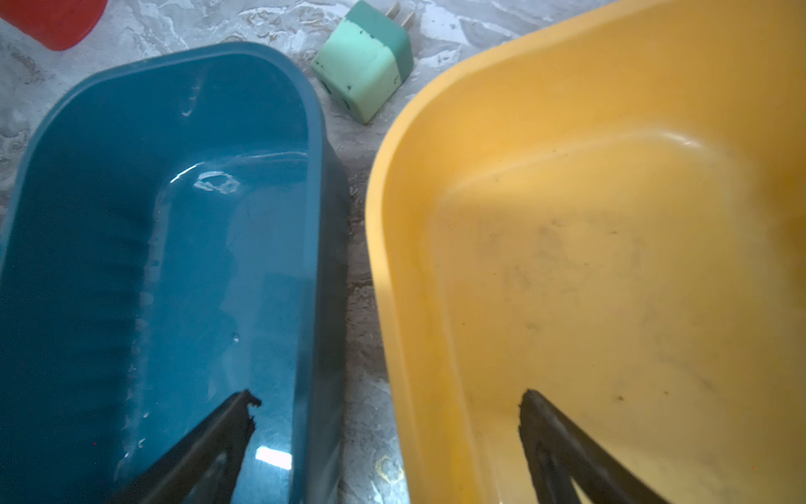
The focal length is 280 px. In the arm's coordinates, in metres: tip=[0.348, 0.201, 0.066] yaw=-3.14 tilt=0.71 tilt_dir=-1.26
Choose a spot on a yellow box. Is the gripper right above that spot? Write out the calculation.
Yellow box: at (611, 261)
Where the gripper would land: (392, 410)
Gap right in the picture: about 0.091 m
Gap up in the picture: about 0.053 m
Picture right, in the arm's axes = (cos(yaw), sin(yaw)) = (cos(-3.14), sin(-3.14)) = (-1.000, -0.002)
Picture up, in the arm's axes = (-sin(yaw), cos(yaw)) = (0.002, -1.000)
Move = gap right * picture right + gap up * picture up = 0.091 * (-1.000, -0.002) + 0.053 * (0.002, -1.000) = (-0.091, -0.053) m
Goal = tip + move = (0.348, 0.201) + (-0.091, -0.053) = (0.257, 0.148) m
Length of the move = sqrt((-0.091)^2 + (-0.053)^2) = 0.105 m
Lined up (within 0.02 m)? 0.105 >= 0.02, so no
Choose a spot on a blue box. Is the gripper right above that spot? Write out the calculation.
Blue box: at (174, 217)
Where the gripper would land: (392, 410)
Gap right in the picture: about -0.170 m
Gap up in the picture: about 0.088 m
Picture right, in the arm's axes = (cos(yaw), sin(yaw)) = (cos(-3.14), sin(-3.14)) = (-1.000, -0.002)
Picture up, in the arm's axes = (-sin(yaw), cos(yaw)) = (0.002, -1.000)
Move = gap right * picture right + gap up * picture up = -0.170 * (-1.000, -0.002) + 0.088 * (0.002, -1.000) = (0.170, -0.088) m
Goal = tip + move = (0.348, 0.201) + (0.170, -0.088) = (0.518, 0.113) m
Length of the move = sqrt(0.170^2 + (-0.088)^2) = 0.191 m
Lined up (within 0.02 m)? 0.191 >= 0.02, so no
